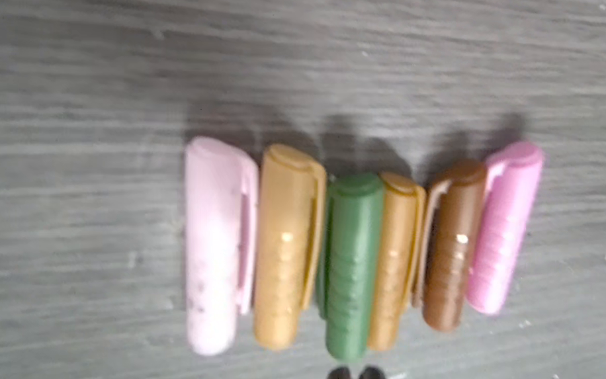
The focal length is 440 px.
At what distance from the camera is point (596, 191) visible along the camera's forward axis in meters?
0.151

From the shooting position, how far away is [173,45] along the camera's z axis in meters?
0.096

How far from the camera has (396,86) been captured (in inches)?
4.41

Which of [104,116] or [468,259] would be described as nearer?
[104,116]

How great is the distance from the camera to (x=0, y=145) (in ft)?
0.330

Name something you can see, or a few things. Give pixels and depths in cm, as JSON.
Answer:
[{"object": "green cap", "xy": [348, 266], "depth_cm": 12.1}]

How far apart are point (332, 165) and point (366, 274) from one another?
30 millimetres

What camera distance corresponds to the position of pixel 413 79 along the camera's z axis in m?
0.112

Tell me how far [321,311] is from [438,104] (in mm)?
67

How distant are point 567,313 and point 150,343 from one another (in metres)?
0.166

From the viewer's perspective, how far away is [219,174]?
0.337ft

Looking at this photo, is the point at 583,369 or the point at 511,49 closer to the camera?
the point at 511,49

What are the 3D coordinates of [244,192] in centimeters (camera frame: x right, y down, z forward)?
(-1.4, 0.0, 11.1)

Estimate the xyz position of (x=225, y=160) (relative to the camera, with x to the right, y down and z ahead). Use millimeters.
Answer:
(-17, -7, 102)

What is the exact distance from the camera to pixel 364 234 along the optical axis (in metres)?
0.116

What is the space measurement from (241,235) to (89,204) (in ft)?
0.119

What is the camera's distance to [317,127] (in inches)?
4.47

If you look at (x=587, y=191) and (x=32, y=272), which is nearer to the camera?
(x=32, y=272)
